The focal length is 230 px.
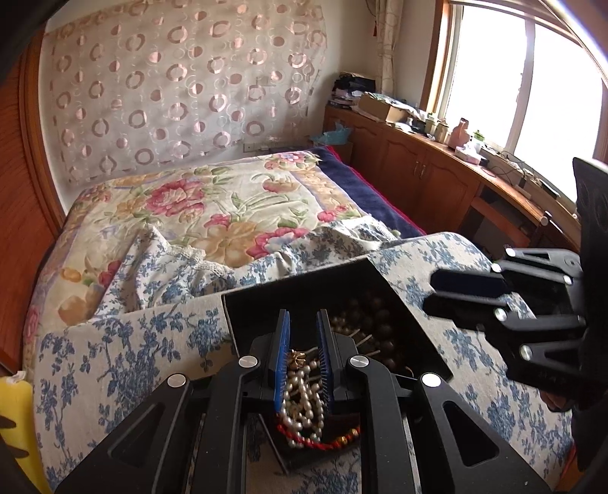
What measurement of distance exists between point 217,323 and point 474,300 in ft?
0.662

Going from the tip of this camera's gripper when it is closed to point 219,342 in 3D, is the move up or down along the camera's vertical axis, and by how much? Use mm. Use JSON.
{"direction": "down", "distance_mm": 39}

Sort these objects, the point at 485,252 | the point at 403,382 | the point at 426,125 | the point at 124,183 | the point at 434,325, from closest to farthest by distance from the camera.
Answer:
the point at 403,382
the point at 434,325
the point at 124,183
the point at 485,252
the point at 426,125

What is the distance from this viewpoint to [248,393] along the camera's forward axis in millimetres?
66

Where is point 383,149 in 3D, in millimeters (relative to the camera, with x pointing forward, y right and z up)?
(1448, 564, 762)

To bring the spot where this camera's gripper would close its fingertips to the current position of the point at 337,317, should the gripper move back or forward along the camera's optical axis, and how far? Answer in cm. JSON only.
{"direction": "forward", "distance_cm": 7.3}

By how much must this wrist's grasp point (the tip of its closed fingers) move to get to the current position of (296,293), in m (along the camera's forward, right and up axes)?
(0.052, -0.005, 0.007)

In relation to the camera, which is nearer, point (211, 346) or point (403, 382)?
point (403, 382)

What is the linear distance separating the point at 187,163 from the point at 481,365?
2042 mm

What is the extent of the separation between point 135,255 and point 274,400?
0.705m

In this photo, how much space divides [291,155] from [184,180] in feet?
1.984

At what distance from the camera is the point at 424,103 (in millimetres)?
1364

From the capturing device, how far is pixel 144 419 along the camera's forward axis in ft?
0.146

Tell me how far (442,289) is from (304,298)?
0.107 meters

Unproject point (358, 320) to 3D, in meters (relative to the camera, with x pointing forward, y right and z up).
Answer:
(0.189, 0.047, -0.052)

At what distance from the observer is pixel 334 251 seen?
60.7 centimetres

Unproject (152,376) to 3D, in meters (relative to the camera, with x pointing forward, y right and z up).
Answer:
(0.151, -0.130, -0.102)

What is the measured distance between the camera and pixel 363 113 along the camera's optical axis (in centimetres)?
150.5

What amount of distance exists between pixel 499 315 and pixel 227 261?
24.47 inches

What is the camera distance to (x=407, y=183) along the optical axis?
137.0cm

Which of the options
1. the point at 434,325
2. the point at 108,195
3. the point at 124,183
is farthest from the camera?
the point at 124,183

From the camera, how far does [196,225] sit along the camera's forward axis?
0.730 m

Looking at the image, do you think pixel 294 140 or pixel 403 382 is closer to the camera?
pixel 403 382

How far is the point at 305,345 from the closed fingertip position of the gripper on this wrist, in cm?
6.8

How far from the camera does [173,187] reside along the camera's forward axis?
90.7 cm

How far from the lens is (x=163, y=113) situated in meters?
1.245

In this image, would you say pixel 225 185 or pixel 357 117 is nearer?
pixel 225 185
